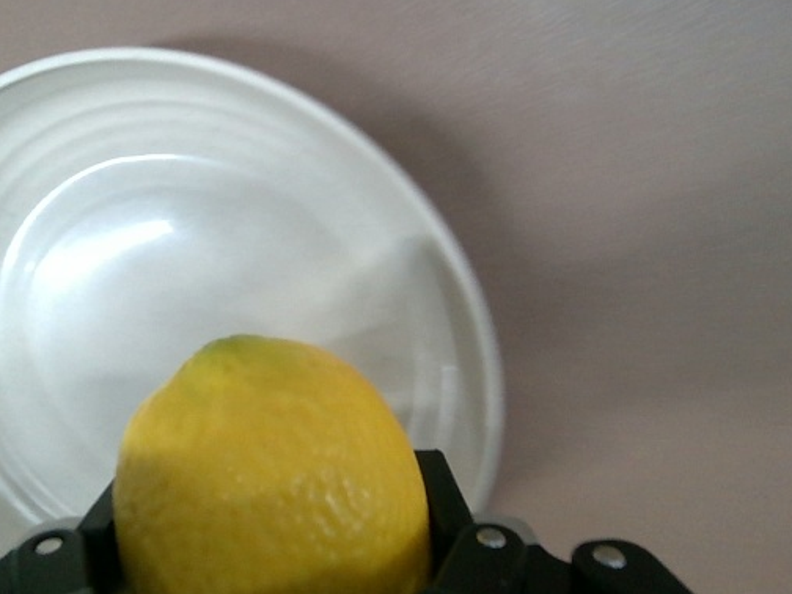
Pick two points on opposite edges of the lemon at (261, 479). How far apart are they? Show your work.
Real size ≈ 6.1 cm
Opposite edges: (115, 479), (421, 479)
Size in pixels = 421 − 115 = 306 px
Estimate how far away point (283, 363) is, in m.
0.128
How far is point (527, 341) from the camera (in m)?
0.192
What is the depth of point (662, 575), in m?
0.099
